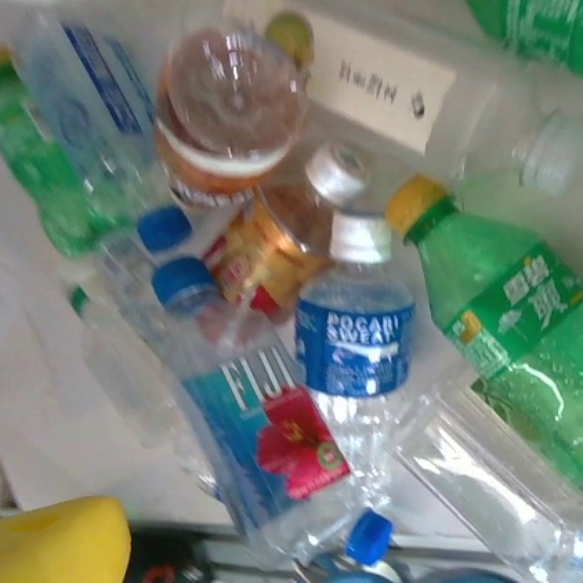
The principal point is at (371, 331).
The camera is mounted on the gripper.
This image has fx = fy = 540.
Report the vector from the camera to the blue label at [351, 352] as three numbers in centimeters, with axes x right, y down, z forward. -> (-1.0, 1.0, 26.5)
